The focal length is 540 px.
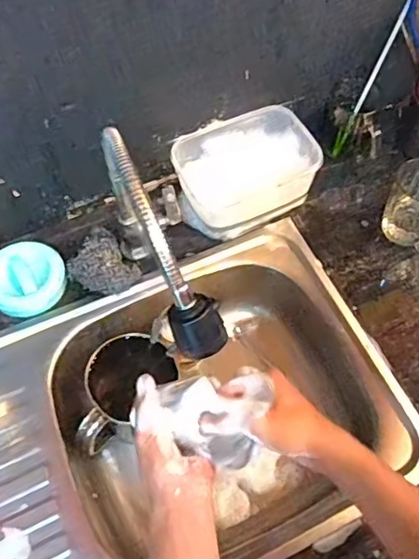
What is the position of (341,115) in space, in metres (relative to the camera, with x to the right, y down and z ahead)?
(0.207, -0.255, 0.831)

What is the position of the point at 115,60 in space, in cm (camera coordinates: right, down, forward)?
(-10.9, -25.7, 64.3)

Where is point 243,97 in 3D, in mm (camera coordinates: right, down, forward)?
(50, -264, 783)

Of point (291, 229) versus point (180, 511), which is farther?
point (291, 229)

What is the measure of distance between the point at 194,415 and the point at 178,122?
0.429 meters

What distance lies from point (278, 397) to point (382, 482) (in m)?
0.116

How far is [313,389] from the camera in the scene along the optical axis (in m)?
0.799

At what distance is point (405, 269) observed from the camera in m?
0.767

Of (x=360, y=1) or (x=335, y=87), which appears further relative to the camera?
(x=335, y=87)

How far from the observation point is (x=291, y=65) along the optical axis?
0.770m

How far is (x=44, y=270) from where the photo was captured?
2.446ft

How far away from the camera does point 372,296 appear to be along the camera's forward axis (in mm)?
746

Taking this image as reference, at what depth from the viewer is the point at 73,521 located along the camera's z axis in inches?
23.95

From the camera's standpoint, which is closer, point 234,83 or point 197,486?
point 197,486

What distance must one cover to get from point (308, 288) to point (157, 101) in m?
0.322

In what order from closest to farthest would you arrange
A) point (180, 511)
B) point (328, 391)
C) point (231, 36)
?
point (180, 511) < point (231, 36) < point (328, 391)

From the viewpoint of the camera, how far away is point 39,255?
757 mm

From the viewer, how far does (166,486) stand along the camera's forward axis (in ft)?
1.605

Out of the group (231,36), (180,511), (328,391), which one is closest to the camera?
(180,511)

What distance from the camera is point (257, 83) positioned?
77.5 centimetres

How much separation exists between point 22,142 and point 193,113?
23.1 cm

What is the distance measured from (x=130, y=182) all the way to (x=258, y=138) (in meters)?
0.430

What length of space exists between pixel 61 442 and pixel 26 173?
34.9cm
